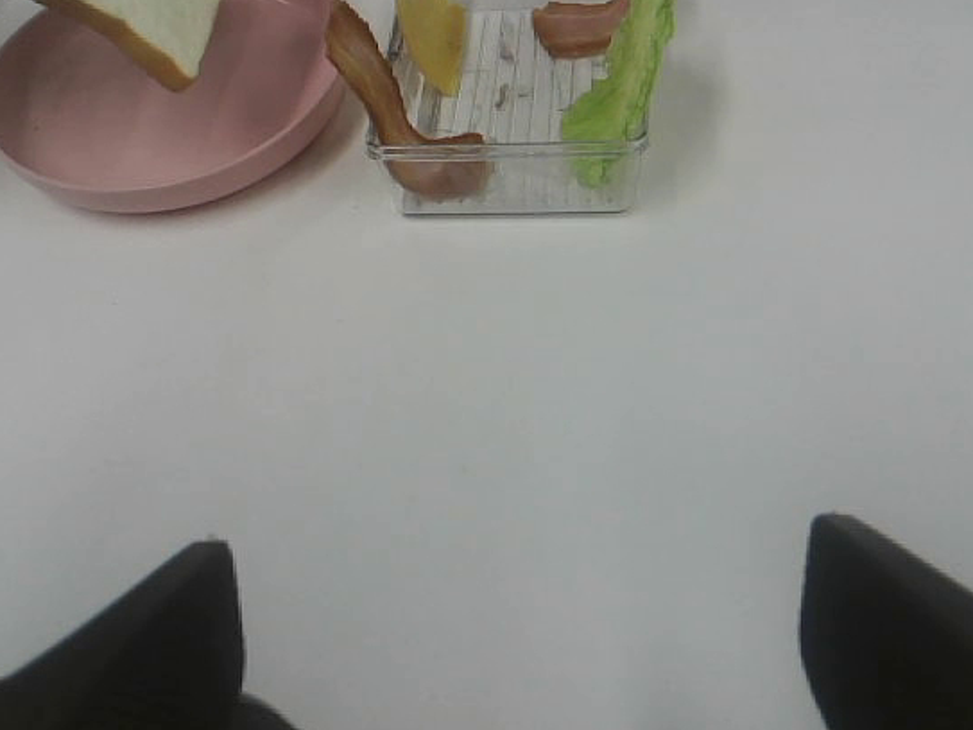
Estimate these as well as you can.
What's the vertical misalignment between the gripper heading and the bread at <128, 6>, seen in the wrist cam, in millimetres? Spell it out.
up: seventy-five millimetres
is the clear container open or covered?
open, no lid on it
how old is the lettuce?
Can't tell its age from a photo.
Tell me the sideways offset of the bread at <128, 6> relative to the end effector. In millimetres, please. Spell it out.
left: one hundred fifty-seven millimetres
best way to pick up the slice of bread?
grip lightly by the crust, don't squash it
